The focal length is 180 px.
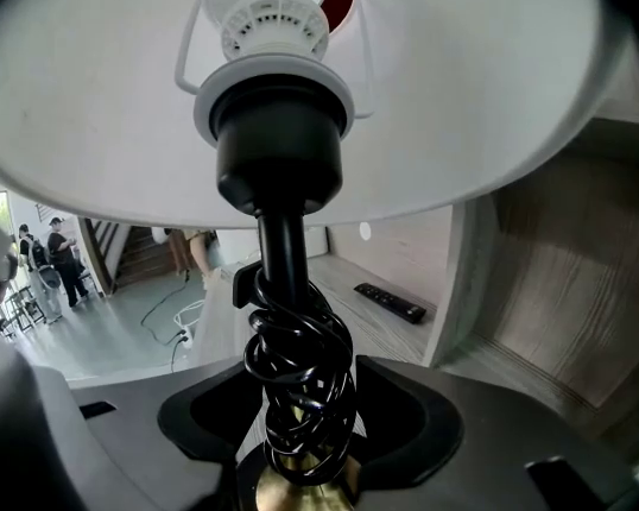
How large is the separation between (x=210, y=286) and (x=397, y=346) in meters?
0.56

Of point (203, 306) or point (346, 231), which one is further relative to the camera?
point (346, 231)

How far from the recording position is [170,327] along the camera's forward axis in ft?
3.26

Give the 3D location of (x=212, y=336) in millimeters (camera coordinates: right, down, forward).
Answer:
(-214, 161, 303)

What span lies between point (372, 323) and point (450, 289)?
0.17 metres

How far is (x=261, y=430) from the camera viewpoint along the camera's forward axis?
0.14m

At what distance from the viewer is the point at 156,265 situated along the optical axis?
7.180 feet

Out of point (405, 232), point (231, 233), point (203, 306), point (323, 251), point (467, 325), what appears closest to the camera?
point (467, 325)

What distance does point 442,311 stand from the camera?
0.532 ft

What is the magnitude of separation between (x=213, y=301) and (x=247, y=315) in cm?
15.4

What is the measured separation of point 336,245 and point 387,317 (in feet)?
1.19

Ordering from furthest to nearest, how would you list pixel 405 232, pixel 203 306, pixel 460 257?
pixel 203 306
pixel 405 232
pixel 460 257

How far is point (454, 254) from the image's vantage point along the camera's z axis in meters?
0.14

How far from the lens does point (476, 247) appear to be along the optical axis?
151 mm

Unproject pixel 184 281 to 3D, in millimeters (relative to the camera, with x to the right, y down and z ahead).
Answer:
(-1588, 285, 1792)

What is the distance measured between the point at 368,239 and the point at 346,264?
0.13 metres

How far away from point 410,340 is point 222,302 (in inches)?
17.21

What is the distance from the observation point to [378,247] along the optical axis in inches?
17.01

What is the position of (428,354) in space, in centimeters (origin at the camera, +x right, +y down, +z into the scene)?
(13.6, 12.1, 18.5)

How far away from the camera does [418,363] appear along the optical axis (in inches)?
8.02

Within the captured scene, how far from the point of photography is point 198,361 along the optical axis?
24.2 centimetres

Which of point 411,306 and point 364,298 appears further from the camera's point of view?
point 364,298
